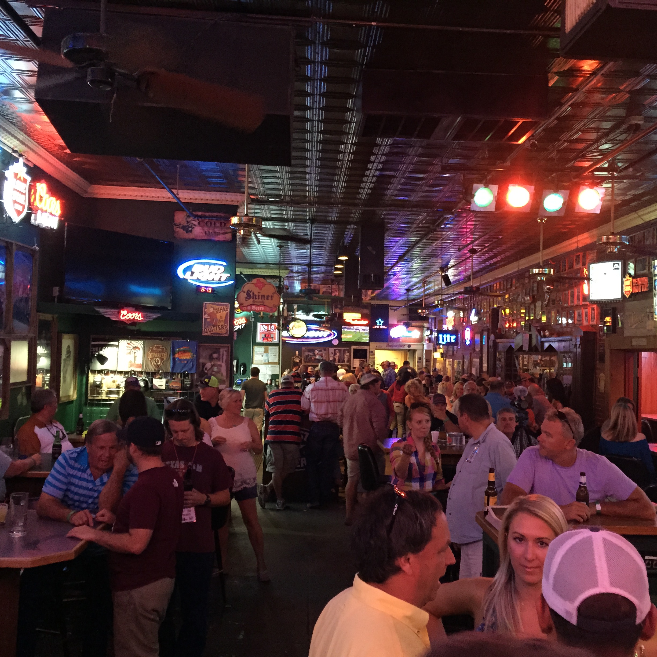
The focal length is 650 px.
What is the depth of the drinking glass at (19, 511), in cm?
394.3
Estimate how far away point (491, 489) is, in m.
4.406
